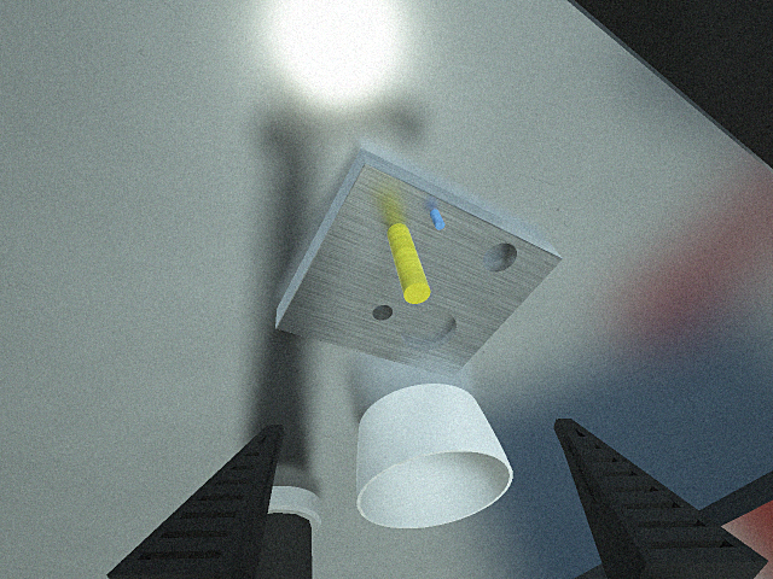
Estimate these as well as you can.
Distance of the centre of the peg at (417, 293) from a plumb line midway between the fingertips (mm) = 15 millimetres
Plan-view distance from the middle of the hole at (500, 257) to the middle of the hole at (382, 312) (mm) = 74 millimetres
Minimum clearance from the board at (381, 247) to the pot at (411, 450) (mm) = 25 millimetres
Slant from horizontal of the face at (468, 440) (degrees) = 86 deg
